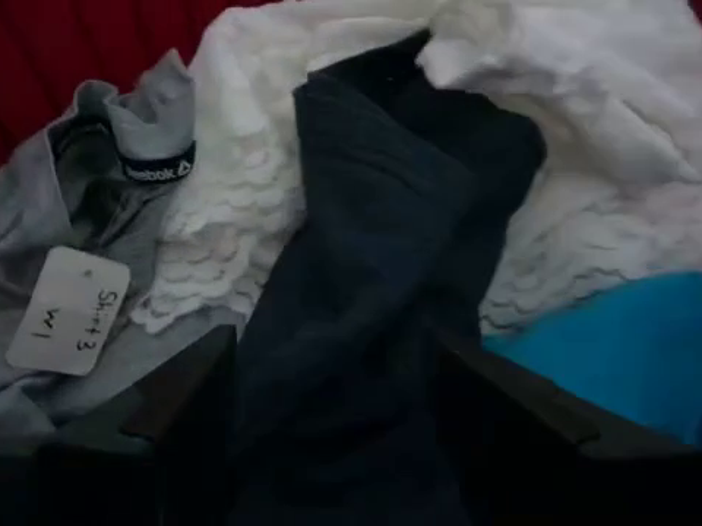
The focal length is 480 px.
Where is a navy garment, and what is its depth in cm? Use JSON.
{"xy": [423, 159], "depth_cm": 16.8}
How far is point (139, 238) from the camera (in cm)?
21.2
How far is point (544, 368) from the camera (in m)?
0.18
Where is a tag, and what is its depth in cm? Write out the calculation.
Position in the image: (82, 284)
Edges: (46, 370), (94, 257)
Apparent span = sqrt((94 - 46)^2 + (370 - 257)^2) = 123 px
Real span ≈ 5.0 cm
Depth = focal length * real span / apparent span = 480 * 5.0 / 123 = 19.5 cm
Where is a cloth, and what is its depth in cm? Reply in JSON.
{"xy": [76, 196], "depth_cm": 21.2}
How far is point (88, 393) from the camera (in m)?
0.20
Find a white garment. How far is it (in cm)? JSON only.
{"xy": [638, 211], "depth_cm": 20.5}
